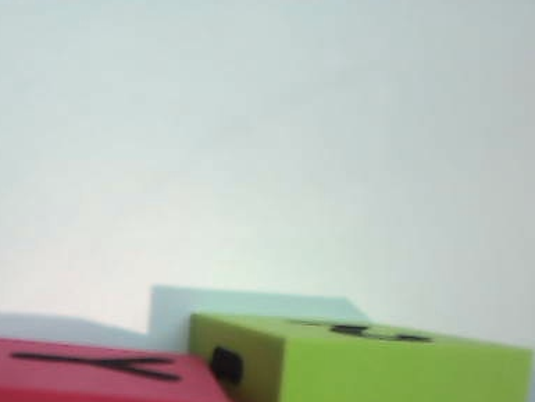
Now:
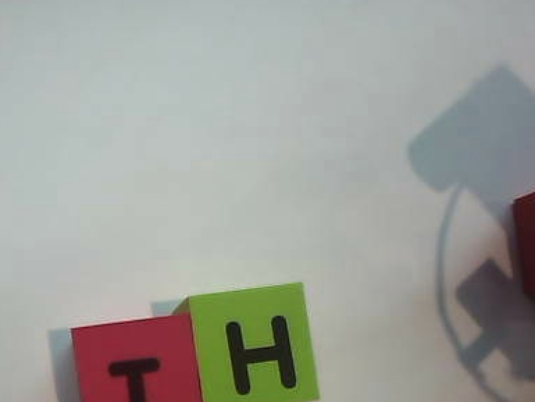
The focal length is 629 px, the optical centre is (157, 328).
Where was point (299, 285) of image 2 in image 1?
[527, 353]
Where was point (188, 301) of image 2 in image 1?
[282, 344]
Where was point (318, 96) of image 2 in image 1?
out of view
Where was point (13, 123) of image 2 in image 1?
out of view
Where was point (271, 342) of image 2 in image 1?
out of view
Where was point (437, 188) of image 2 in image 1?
out of view
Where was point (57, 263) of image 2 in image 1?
out of view
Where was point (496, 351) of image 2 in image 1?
out of view
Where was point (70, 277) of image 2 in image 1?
out of view
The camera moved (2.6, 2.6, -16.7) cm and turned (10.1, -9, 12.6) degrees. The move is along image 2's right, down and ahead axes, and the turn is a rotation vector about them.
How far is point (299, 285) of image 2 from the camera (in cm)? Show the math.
Match in image 1: (527, 353)
Lens distortion: small
Without the rotation = (527, 353) rotated by (-10.1, 9, -12.6) degrees = (689, 370)
Parallax in x = 689 - 299 = 390 px
Pixels from centre = 689 - 157 = 532 px
Depth = (focal length * move right - pixels from centre * move ahead) / parallax = (629 * 2.6 - 532 * (-16.7)) / 390 = (1635.4 - (-8884.4)) / 390 = 10519.8 / 390 = 27.0 cm
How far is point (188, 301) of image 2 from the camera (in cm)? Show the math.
Match in image 1: (282, 344)
Lens distortion: small
Without the rotation = (282, 344) rotated by (-10.1, 9, -12.6) degrees = (405, 418)
Parallax in x = 405 - 188 = 217 px
Pixels from centre = 405 - 157 = 248 px
Depth = (focal length * move right - pixels from centre * move ahead) / parallax = (629 * 2.6 - 248 * (-16.7)) / 217 = (1635.4 - (-4141.6)) / 217 = 5777 / 217 = 26.6 cm
